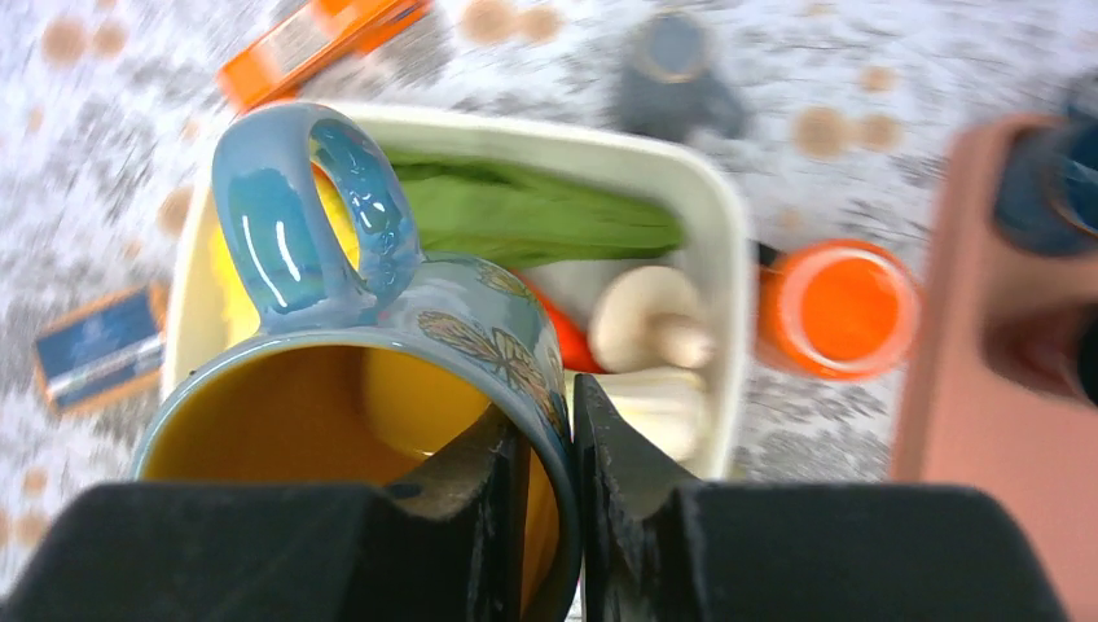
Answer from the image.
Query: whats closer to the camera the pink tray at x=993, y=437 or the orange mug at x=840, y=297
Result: orange mug
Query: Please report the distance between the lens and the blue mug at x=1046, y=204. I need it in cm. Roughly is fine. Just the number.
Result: 32
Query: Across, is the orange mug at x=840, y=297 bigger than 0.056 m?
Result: yes
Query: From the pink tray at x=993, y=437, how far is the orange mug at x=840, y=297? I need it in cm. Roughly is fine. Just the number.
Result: 17
